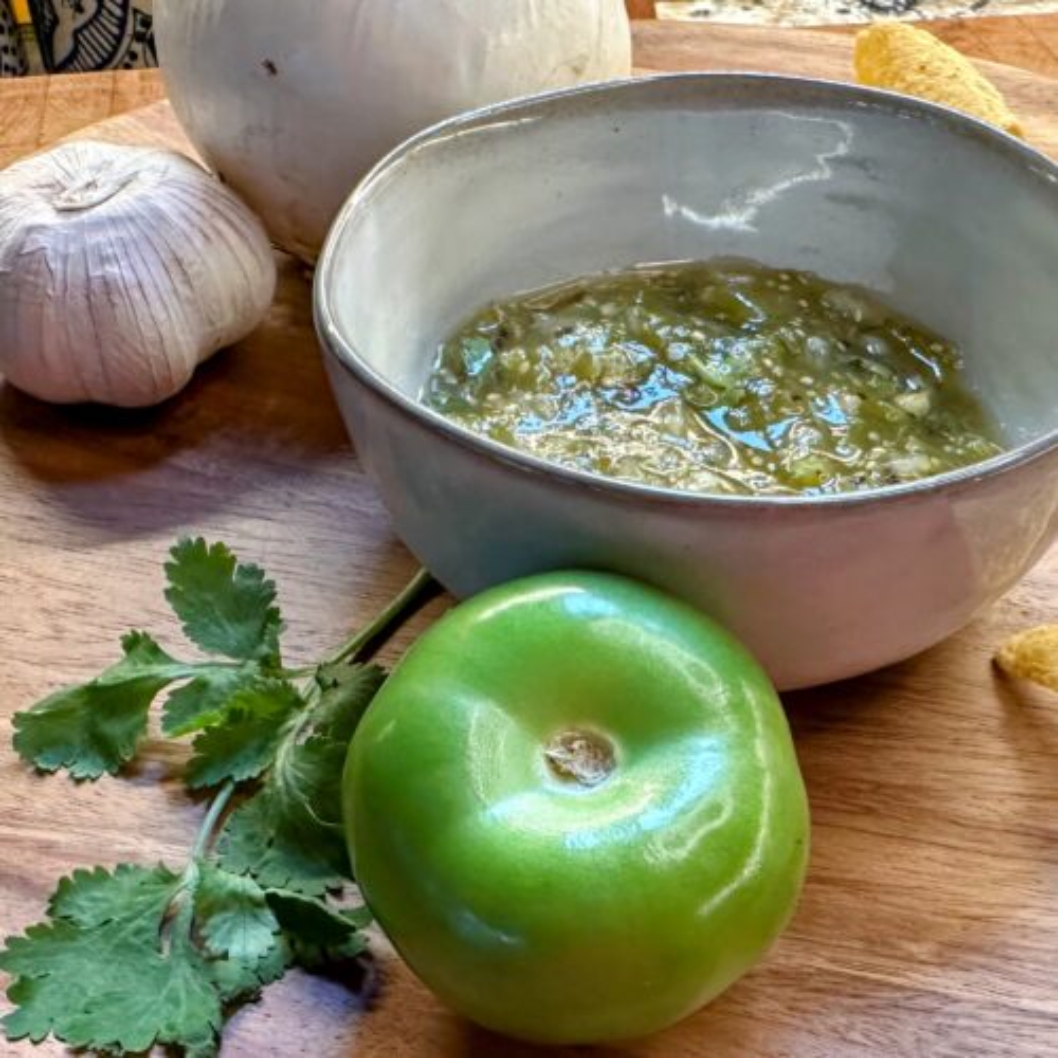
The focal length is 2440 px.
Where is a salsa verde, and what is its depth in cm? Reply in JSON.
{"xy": [716, 384], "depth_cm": 37.5}
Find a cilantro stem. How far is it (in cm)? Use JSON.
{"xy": [388, 618], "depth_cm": 35.8}
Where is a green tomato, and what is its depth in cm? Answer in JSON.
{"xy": [576, 811], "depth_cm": 28.9}
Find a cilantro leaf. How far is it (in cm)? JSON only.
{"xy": [303, 796], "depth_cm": 32.1}
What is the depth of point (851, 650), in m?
0.330
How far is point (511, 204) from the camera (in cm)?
40.4
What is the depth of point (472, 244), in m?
0.401
